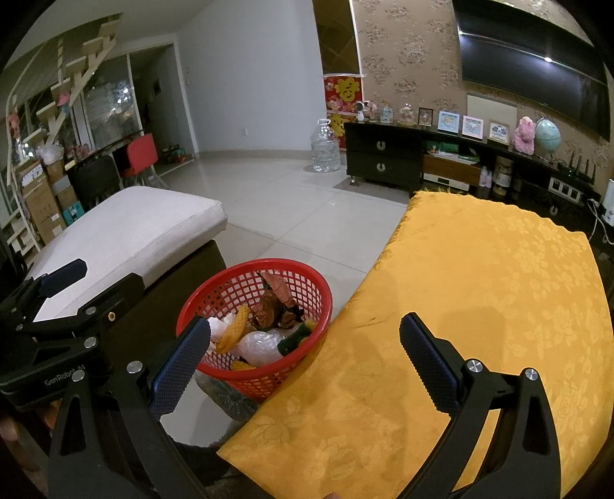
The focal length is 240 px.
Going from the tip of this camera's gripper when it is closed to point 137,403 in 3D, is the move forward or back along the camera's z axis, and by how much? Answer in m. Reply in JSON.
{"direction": "back", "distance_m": 0.084}

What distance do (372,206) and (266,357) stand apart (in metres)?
1.161

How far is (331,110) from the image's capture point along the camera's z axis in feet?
5.578

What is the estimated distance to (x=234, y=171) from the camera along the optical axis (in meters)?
2.206

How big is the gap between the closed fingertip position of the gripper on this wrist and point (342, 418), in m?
0.131

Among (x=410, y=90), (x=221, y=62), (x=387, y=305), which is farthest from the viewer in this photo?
(x=221, y=62)

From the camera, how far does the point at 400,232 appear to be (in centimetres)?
39.9

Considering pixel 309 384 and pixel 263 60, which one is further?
pixel 263 60

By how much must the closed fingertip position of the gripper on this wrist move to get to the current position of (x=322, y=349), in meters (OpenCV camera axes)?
(0.017, 0.068, 0.114)

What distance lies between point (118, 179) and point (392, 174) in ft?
7.486

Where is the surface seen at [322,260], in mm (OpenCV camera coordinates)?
(70, 32, 981)

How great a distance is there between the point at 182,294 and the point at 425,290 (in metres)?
0.558

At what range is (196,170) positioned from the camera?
2.591m

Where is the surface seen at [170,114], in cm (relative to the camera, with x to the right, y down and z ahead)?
(-232.4, -237.1, 306.9)

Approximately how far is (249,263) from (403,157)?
48.11 inches

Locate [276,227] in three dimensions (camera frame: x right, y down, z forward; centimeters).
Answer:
(-15.5, -13.3, 123.6)

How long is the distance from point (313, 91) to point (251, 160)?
3.501 feet

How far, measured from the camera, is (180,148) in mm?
3390

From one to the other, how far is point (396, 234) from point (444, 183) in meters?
1.092

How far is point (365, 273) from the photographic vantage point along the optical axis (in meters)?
0.888

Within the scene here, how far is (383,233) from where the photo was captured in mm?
1079

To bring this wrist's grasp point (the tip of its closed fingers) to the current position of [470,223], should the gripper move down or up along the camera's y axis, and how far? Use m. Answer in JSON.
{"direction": "up", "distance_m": 0.097}

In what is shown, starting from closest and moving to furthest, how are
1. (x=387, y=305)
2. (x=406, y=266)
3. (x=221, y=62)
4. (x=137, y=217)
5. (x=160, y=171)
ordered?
(x=387, y=305) → (x=406, y=266) → (x=137, y=217) → (x=221, y=62) → (x=160, y=171)

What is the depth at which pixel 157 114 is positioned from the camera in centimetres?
331.3

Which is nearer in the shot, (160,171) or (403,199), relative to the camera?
(403,199)

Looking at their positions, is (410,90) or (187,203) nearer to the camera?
(187,203)

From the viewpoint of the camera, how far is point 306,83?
1.680 metres
